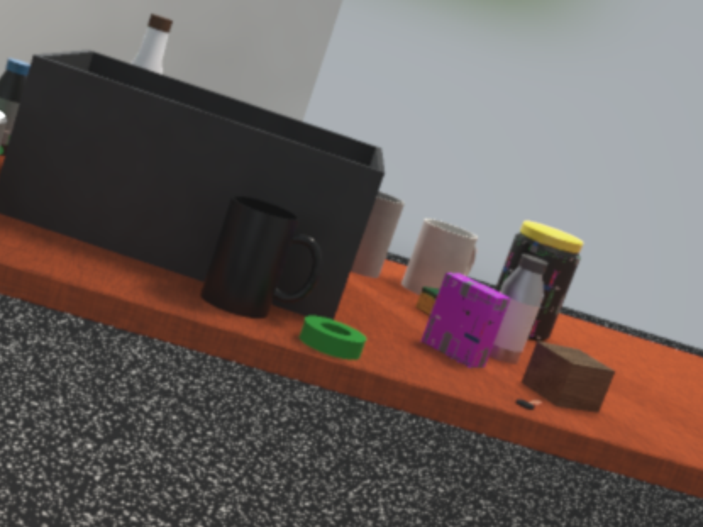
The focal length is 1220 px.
> Can you see whether the spot at column 568, row 409 or the spot at column 415, row 258 is farther from the camera? Format: JSON
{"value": "spot at column 415, row 258"}
> How far off is the block seen at column 568, row 377 from whoever took this picture (m)? Format: JSON
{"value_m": 1.27}
> What's the distance to the spot at column 122, row 243 from the camera position (m)? Format: JSON
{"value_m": 1.27}
